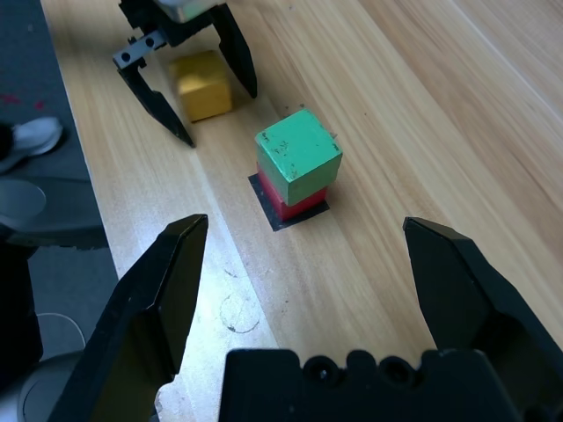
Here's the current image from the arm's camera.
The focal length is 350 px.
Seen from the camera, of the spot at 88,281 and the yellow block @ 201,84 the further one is the spot at 88,281.
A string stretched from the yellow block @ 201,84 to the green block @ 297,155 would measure 0.119 m.
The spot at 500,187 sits 0.281 m from the camera.
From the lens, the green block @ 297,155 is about 0.214 m away.
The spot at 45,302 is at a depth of 0.982 m.
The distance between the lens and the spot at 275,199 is 0.257 m.
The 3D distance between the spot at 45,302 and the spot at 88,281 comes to 0.129 m.
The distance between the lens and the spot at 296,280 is 0.257 m.
